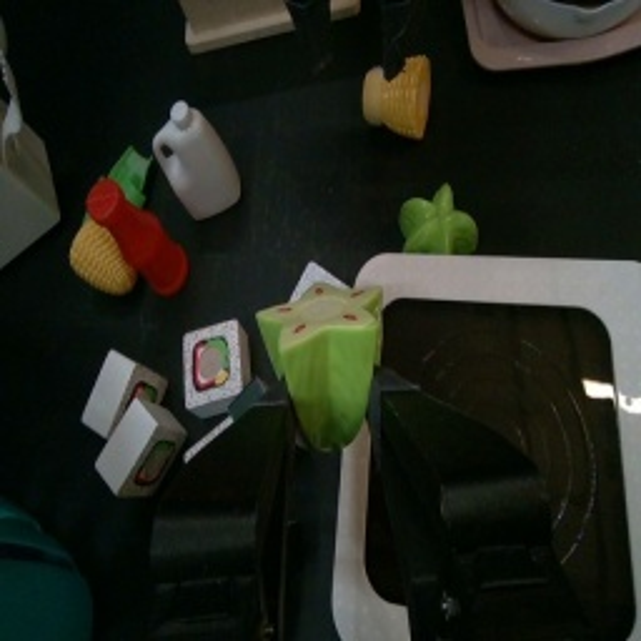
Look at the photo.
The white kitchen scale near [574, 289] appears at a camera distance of 18 cm.
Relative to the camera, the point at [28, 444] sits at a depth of 26 cm.
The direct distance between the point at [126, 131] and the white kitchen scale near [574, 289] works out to 32 cm.
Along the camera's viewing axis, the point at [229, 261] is 26 cm out.
